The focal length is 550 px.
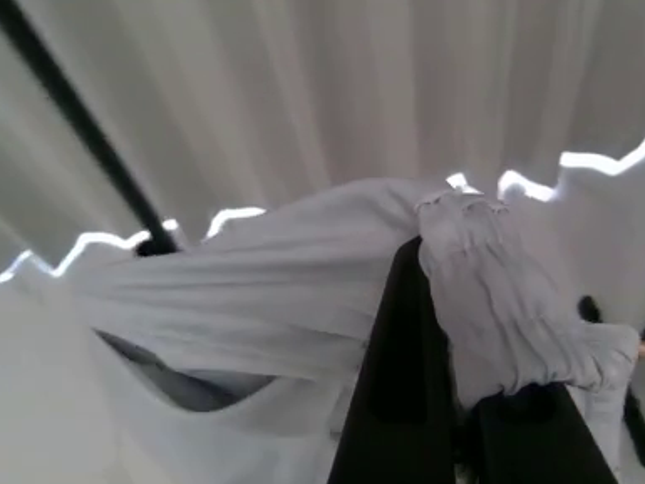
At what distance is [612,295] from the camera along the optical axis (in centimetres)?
125.3

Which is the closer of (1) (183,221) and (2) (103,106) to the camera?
(2) (103,106)

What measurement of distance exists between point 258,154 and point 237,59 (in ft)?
0.90

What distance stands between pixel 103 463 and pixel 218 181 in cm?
72.0

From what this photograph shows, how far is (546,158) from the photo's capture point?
1409 millimetres

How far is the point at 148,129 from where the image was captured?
4.241 feet

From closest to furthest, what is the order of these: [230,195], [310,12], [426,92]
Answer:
[310,12] < [426,92] < [230,195]

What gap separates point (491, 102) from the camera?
1258 mm

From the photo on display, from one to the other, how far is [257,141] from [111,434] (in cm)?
75.6

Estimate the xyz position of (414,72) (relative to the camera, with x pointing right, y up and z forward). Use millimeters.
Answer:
(209, 374, 1194)

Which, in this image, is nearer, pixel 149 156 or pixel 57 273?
pixel 149 156

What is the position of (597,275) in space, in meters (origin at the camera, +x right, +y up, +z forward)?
(0.700, -0.084, 1.291)

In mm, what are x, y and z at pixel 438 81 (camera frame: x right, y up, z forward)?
(270, 368, 1228)

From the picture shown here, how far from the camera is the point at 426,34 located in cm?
112.6

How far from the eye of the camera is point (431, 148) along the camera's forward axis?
4.559 feet

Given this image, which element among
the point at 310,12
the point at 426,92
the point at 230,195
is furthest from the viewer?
the point at 230,195

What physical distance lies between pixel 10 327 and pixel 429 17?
4.234ft

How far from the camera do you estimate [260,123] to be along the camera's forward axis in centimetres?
129.9

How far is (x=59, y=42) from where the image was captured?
1.09 m

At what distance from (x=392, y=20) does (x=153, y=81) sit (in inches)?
20.28

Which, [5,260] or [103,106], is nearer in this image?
[103,106]

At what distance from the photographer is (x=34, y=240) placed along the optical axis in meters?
1.52

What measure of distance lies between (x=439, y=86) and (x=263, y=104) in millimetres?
404
